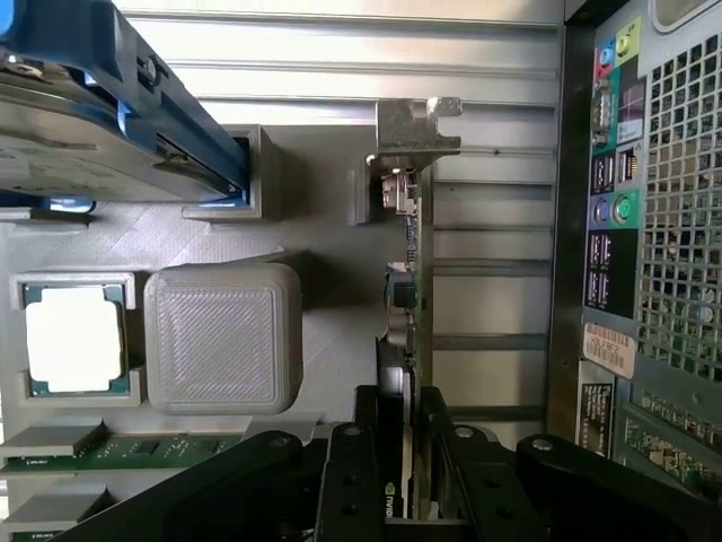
* **range to the point at (63, 430) (centimetres):** 21.3
* **deeper of the point at (183, 252) and the point at (668, 150):** point at (183, 252)
* **farther from lens, the point at (658, 52) or the point at (574, 377):** point at (574, 377)
* **the point at (325, 454) z-depth (centimetres):** 10.3
* **the point at (512, 238) camera depth (centimetres):** 23.1
* **the point at (63, 430) to the point at (512, 238) dist (centimetres):** 24.3
